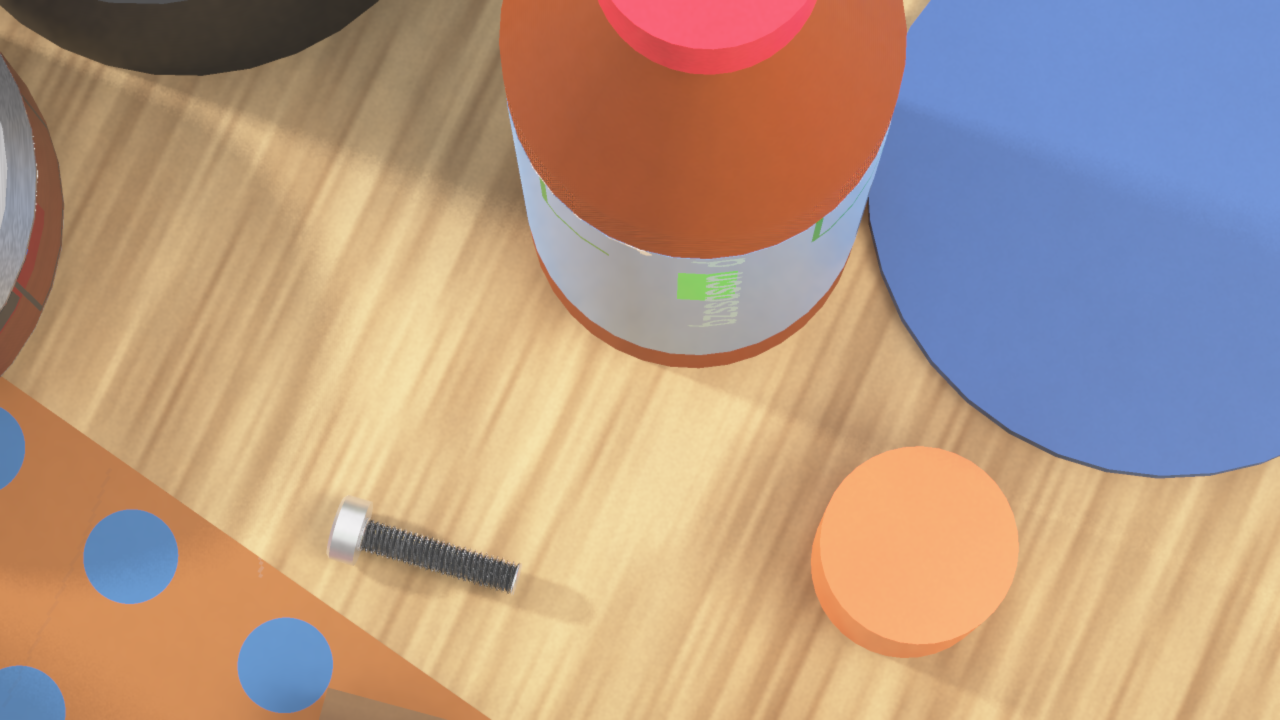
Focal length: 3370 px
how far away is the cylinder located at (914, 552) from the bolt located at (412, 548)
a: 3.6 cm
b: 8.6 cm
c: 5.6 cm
b: 8.6 cm
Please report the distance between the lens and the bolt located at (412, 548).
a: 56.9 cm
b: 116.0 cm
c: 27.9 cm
a: 56.9 cm
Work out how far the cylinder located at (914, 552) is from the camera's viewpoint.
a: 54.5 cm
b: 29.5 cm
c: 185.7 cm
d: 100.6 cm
a: 54.5 cm
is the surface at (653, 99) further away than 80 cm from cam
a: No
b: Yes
a: No
